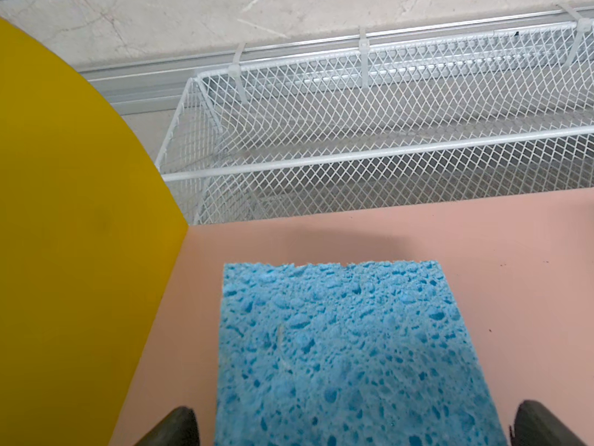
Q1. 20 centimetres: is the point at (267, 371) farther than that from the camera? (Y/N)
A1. N

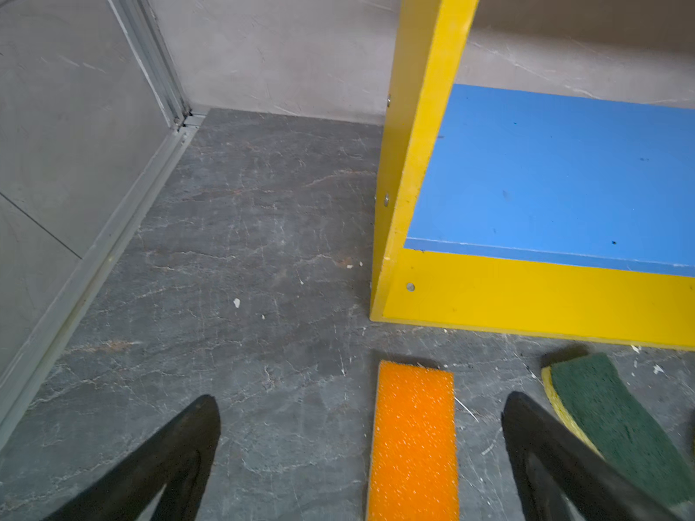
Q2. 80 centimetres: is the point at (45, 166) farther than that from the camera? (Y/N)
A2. N

